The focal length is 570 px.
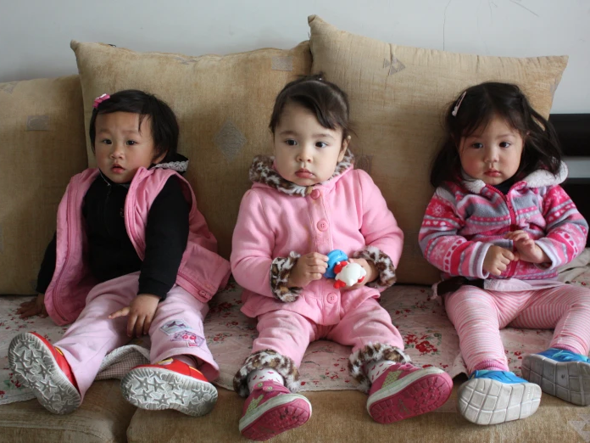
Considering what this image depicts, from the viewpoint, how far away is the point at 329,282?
4.55 ft

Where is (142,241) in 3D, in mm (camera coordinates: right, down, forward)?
(-397, 52, 1505)

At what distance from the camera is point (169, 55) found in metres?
1.71

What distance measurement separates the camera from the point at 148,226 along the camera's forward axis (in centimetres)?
150

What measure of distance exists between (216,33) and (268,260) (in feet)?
2.88

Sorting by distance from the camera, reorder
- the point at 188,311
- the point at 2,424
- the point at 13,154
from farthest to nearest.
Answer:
1. the point at 13,154
2. the point at 188,311
3. the point at 2,424

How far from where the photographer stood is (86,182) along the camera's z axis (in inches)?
62.7

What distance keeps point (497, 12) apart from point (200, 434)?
1469 mm

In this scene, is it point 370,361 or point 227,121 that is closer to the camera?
point 370,361

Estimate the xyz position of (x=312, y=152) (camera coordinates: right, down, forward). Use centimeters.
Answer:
(4, -17, 138)

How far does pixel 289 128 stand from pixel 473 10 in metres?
0.79

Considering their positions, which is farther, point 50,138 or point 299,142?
point 50,138

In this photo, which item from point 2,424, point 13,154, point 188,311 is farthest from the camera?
point 13,154

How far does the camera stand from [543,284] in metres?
1.41

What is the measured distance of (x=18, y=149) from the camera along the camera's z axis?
1691mm

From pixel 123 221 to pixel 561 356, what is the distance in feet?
3.62

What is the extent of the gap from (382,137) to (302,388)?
2.38 feet

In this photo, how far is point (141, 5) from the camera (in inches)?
74.3

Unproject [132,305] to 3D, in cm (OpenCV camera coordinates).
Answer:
(-38, 20, 137)

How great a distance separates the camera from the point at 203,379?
113cm

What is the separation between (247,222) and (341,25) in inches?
30.3

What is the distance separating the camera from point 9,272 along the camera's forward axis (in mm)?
1684

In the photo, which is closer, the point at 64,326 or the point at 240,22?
the point at 64,326
